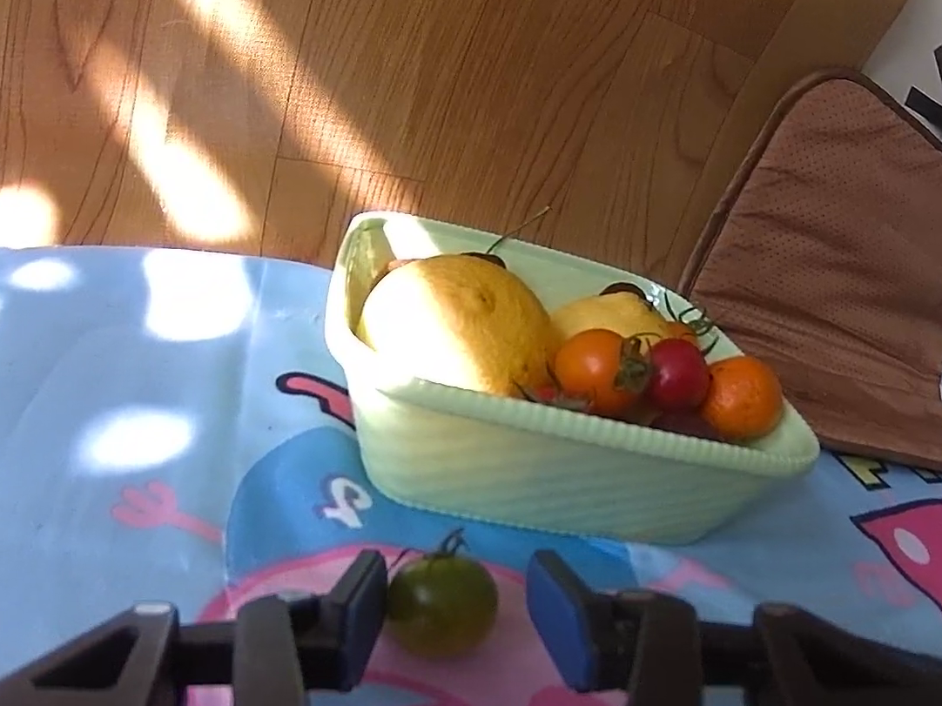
1. If you crop this photo a little at a time from the top edge, which of the orange located at (741, 397) or the green tomato located at (443, 603) gets cut off first? Answer in JSON.
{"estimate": "the orange"}
2. One person says the green tomato located at (443, 603) is left of the orange located at (741, 397) in the camera view; another says right. Which word did the correct person use: left or right? Answer in JSON.
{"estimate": "left"}
3. To help someone find the orange located at (741, 397), should I tell them to look left of the green tomato located at (443, 603) in the image? Answer in JSON.
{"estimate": "no"}
